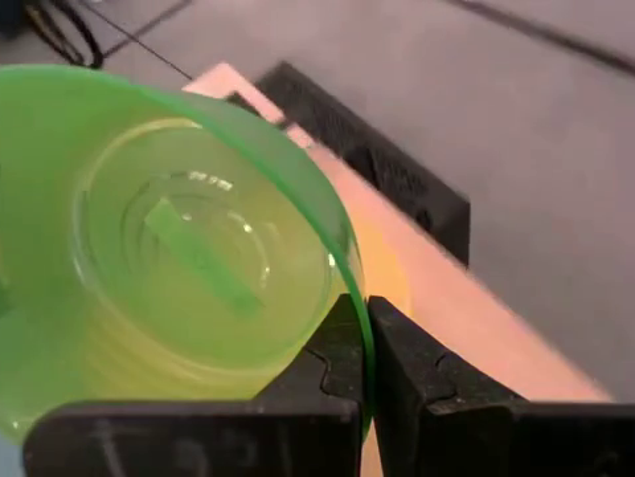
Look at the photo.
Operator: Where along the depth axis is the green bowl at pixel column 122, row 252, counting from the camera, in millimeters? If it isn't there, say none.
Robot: About 150 mm
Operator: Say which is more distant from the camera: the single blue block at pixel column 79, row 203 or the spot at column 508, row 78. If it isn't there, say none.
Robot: none
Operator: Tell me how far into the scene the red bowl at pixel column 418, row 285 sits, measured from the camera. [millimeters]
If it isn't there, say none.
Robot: none
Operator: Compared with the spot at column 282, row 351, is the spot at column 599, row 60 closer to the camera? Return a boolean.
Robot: False
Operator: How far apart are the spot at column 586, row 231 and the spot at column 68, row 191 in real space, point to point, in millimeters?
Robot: About 1361 mm
